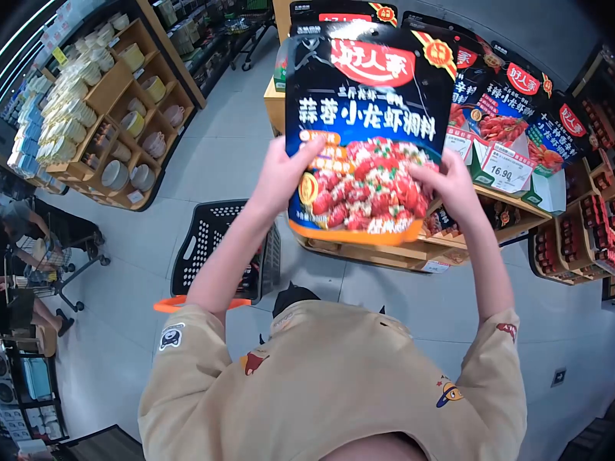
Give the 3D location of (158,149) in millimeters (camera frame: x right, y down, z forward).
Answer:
(-1321, -740, 1708)

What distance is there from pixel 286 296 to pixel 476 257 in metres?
0.67

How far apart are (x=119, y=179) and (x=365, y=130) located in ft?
6.07

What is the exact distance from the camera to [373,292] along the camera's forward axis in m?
1.44

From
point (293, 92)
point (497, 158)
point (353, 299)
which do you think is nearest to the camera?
point (293, 92)

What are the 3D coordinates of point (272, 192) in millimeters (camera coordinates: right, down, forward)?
(-37, -41, 248)

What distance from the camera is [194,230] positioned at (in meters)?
1.03

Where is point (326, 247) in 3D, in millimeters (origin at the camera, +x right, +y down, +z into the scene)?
(110, 101, 1387)

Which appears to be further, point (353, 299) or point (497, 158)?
point (353, 299)

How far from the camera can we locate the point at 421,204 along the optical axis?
0.879 feet

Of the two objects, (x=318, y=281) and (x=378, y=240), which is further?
(x=318, y=281)

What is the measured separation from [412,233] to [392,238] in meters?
0.03

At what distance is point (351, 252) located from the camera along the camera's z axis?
1358mm

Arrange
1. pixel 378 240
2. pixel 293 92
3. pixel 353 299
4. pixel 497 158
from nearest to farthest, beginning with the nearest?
1. pixel 293 92
2. pixel 378 240
3. pixel 497 158
4. pixel 353 299

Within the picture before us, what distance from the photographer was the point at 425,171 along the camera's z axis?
23.5 cm

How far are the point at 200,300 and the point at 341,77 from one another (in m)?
0.34

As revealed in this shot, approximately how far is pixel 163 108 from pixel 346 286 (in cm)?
218.4

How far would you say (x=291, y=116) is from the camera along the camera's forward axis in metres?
0.23

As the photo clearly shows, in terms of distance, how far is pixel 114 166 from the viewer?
51.60 inches

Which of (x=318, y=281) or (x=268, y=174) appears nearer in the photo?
(x=268, y=174)

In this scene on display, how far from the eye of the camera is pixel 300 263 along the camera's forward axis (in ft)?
4.88

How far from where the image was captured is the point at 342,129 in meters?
0.23

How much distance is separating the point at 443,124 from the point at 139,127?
6.433ft
